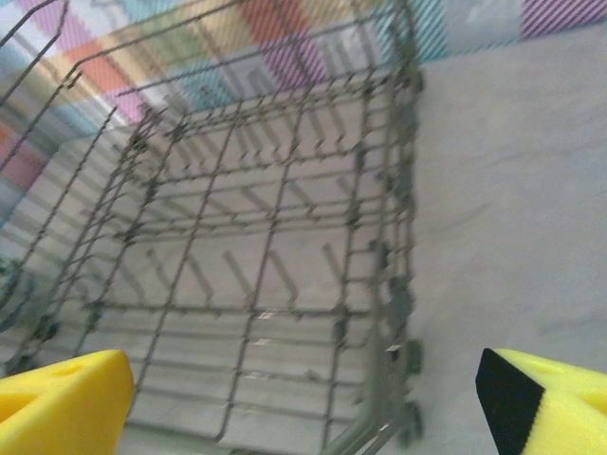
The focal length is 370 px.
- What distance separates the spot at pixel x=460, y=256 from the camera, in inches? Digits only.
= 13.3
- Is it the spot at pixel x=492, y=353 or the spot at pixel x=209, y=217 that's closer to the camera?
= spot at pixel x=492, y=353
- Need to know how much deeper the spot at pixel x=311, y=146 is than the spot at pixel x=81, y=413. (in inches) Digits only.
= 16.6
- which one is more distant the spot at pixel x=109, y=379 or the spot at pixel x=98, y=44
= spot at pixel x=98, y=44
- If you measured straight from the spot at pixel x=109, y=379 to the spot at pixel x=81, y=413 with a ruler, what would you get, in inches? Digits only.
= 0.4
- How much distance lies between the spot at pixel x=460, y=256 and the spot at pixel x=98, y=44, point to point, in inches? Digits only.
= 25.4
